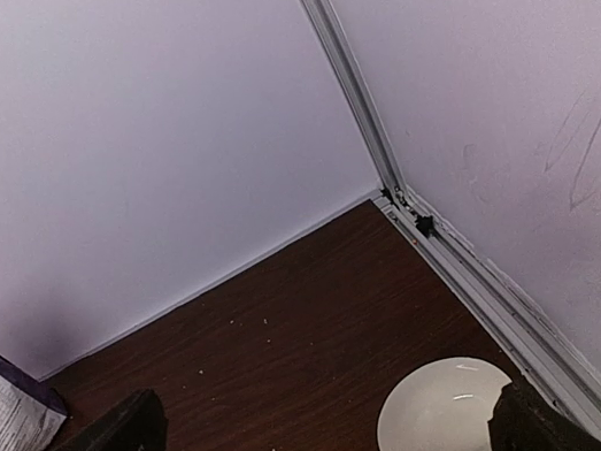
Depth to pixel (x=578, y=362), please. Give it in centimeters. 29.2 cm
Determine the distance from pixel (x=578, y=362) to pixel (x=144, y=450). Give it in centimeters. 37.8 cm
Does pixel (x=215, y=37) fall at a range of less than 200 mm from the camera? no
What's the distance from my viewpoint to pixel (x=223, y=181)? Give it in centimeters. 57.9 cm
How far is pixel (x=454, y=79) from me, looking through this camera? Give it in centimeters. 29.8 cm
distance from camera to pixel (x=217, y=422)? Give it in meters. 0.414 m
